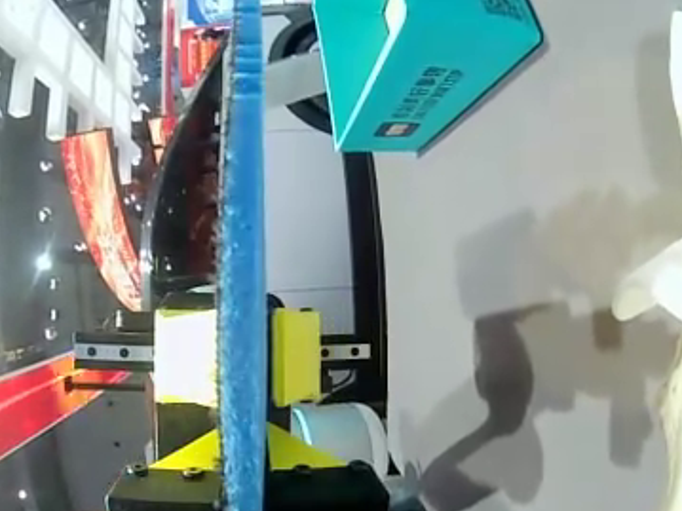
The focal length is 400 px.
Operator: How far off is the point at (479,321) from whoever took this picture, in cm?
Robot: Approx. 49.1 cm.
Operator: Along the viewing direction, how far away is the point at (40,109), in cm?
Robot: Approx. 534.6 cm.
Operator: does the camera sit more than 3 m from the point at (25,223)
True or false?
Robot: True.
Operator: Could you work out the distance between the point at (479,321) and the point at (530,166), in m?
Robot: Approx. 0.212 m.
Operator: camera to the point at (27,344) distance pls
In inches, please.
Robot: Approx. 197.4 in.
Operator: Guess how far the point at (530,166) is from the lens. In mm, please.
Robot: Approx. 364 mm.
